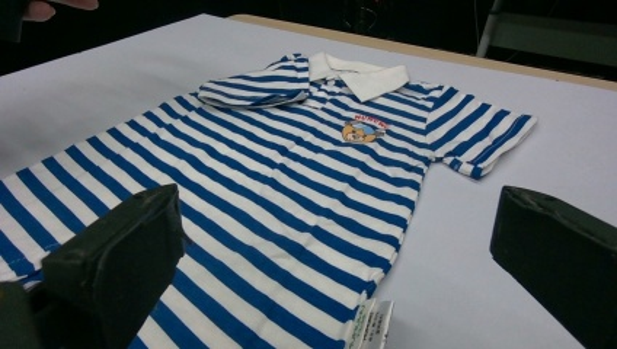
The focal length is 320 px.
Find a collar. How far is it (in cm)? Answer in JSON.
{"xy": [371, 80], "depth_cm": 34.5}
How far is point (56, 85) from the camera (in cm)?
39.0
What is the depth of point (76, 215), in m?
0.226
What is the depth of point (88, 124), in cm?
32.2
